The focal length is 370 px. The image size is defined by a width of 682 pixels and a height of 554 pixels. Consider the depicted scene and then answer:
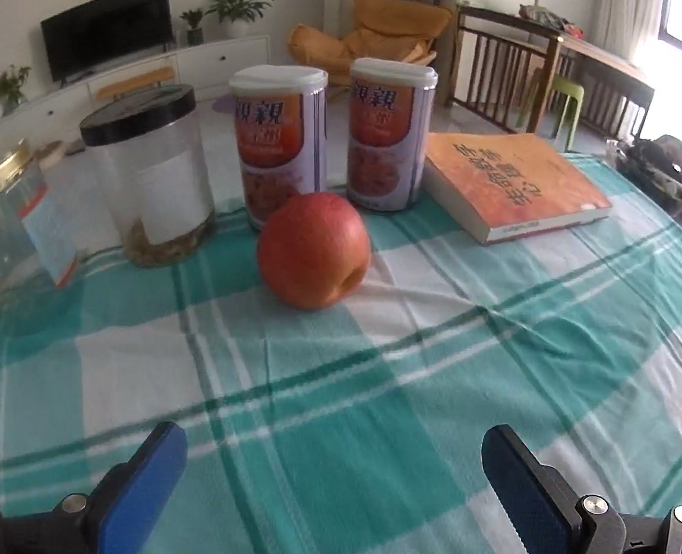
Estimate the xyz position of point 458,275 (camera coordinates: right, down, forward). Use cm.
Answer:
(8.3, -0.3, 25.2)

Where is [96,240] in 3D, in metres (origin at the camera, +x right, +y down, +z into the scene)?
(-0.213, -0.038, 0.270)

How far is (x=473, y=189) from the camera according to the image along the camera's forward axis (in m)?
0.290

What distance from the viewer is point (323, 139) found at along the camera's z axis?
0.241 metres

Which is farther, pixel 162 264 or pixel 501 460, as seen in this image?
pixel 162 264

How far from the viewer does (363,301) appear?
0.230 metres

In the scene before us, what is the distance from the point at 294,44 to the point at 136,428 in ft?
5.870

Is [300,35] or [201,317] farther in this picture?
[300,35]

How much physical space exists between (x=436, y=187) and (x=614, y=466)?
256 mm

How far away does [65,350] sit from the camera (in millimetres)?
191

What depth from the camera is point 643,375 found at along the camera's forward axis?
0.625 ft

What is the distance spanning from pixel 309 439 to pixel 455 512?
0.080 meters

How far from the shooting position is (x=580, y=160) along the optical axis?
1.468 feet

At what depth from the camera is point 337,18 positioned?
1994 mm

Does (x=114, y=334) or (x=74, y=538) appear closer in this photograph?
(x=74, y=538)

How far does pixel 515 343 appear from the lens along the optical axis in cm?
21.0

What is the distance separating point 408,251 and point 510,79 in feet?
6.375

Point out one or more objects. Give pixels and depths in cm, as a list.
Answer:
- red apple (313, 250): 19.0 cm
- green checked tablecloth (397, 404): 18.0 cm
- orange book (515, 184): 30.6 cm
